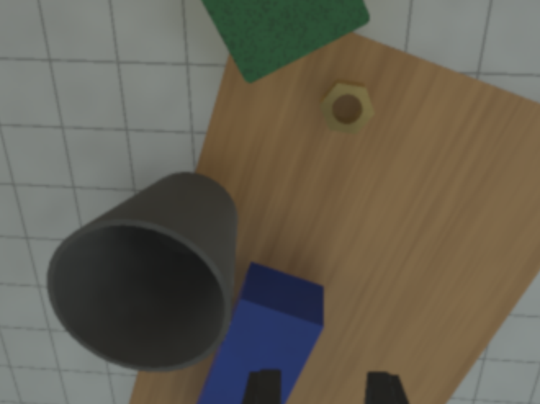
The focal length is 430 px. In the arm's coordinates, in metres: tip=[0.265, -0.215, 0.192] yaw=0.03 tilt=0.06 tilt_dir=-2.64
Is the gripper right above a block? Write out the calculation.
Block: at (254, 342)
Spot straight below the gripper: (323, 207)
Offset right in the image ≈ -0.038 m
Offset up in the image ≈ -0.074 m
Image right, in the arm's axes = (cos(yaw), sin(yaw)) = (cos(0.03), sin(0.03)) = (1.000, 0.030)
Image up, in the arm's axes = (-sin(yaw), cos(yaw)) = (-0.030, 1.000)
Move = offset right × image right + offset up × image up = -0.038 × (1.000, 0.030) + (-0.074) × (-0.030, 1.000) = (-0.036, -0.075) m
Target = tip + move = (0.265, -0.215) + (-0.036, -0.075) = (0.229, -0.290) m
Distance to move = √((-0.036)² + (-0.075)²) = 0.083 m
Lined up (within 0.02 m)? 0.083 ≥ 0.02, so no
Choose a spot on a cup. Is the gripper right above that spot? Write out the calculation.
Cup: at (151, 275)
Spot straight below the gripper: (323, 207)
Offset right in the image ≈ -0.101 m
Offset up in the image ≈ -0.036 m
Image right, in the arm's axes = (cos(yaw), sin(yaw)) = (cos(0.03), sin(0.03)) = (1.000, 0.030)
Image up, in the arm's axes = (-sin(yaw), cos(yaw)) = (-0.030, 1.000)
Move = offset right × image right + offset up × image up = -0.101 × (1.000, 0.030) + (-0.036) × (-0.030, 1.000) = (-0.100, -0.039) m
Target = tip + move = (0.265, -0.215) + (-0.100, -0.039) = (0.165, -0.254) m
Distance to move = √((-0.100)² + (-0.039)²) = 0.107 m
Lined up (within 0.02 m)? 0.107 ≥ 0.02, so no
